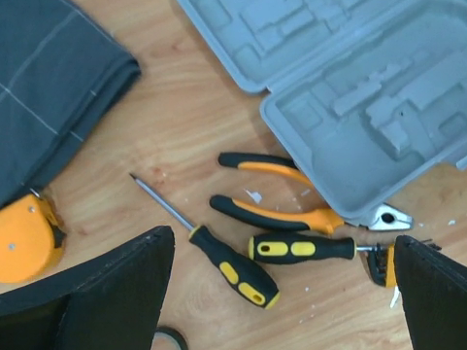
How far ahead of the fingertips, in the direction they point, is the screwdriver at <272, 248>? Round it. Say it as you would aloud.

seven centimetres

Determine if the end effector, advanced 4 centimetres along its pointing direction, would still be short of the pliers at <323, 221>. (Y/N)

Y

30 centimetres forward along the gripper axis — would that still leave it short of the grey case at <388, 73>? (Y/N)

N

What direction, left or right, puts the gripper in line with the pliers at <323, 221>?

right

Work out how far left or right the screwdriver at <272, 248> is from the claw. Round it. Say it as you would aloud.

left by one centimetre

what's the side-to-side gap from the fingers to the grey case at <388, 73>
Round it. Say it as you would aloud.

right by eight centimetres

